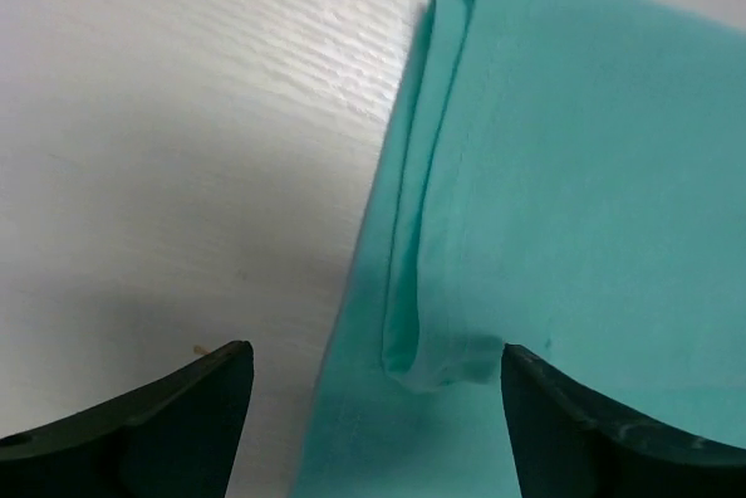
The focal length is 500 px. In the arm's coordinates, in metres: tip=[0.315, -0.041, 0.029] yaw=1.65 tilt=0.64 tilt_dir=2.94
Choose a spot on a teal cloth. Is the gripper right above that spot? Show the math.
Teal cloth: pixel (587, 200)
Spot straight below the gripper: (364, 332)
Offset right in the image: about 0.077 m
Offset up in the image: about 0.043 m
Image right, in the arm's axes = (cos(yaw), sin(yaw)) = (cos(1.65), sin(1.65)) = (-0.079, 0.997)
Image up, in the arm's axes = (-sin(yaw), cos(yaw)) = (-0.997, -0.079)
Move = offset right * image right + offset up * image up = 0.077 * (-0.079, 0.997) + 0.043 * (-0.997, -0.079) = (-0.049, 0.073) m
Goal = tip + move = (0.315, -0.041) + (-0.049, 0.073) = (0.266, 0.032) m
Length of the move = sqrt((-0.049)^2 + 0.073^2) = 0.088 m
Lined up (within 0.02 m)? 0.088 >= 0.02, so no
